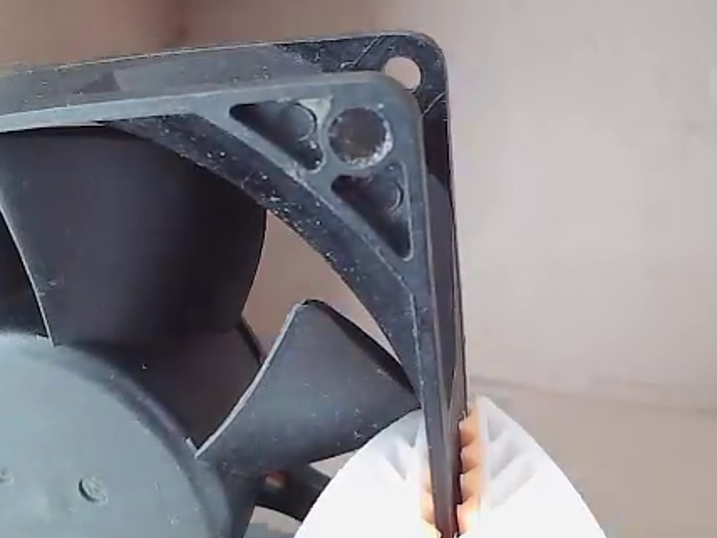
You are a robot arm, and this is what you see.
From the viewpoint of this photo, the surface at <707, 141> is 212 mm away.
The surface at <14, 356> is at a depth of 121 mm.
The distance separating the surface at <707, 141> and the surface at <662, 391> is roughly 65 mm.
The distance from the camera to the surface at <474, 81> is 229 mm.
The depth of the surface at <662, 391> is 226 mm.
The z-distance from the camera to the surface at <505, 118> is 228 mm.
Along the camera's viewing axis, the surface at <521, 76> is 224 mm out.
